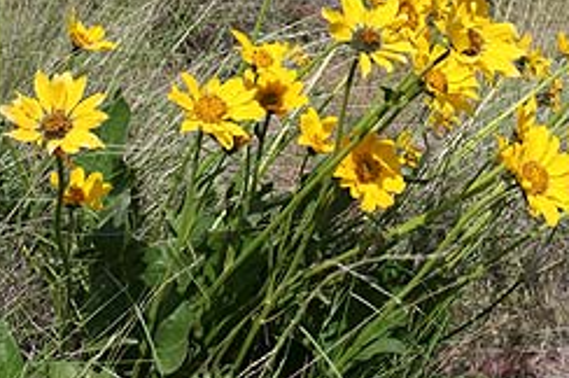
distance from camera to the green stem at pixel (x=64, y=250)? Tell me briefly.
Close to 85.5 cm.
